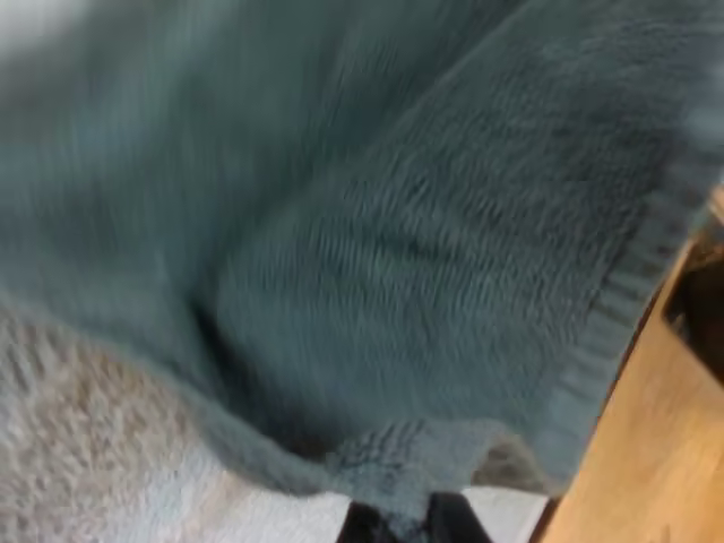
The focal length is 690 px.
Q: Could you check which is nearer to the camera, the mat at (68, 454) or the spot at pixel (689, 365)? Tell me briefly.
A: The mat at (68, 454).
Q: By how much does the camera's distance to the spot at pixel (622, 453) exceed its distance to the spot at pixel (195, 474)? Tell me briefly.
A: 12.2 centimeters farther.
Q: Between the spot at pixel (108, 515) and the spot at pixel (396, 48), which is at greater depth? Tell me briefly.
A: The spot at pixel (396, 48) is the farther one.
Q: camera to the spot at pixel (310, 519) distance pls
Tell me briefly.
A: The depth is 27.8 centimeters.
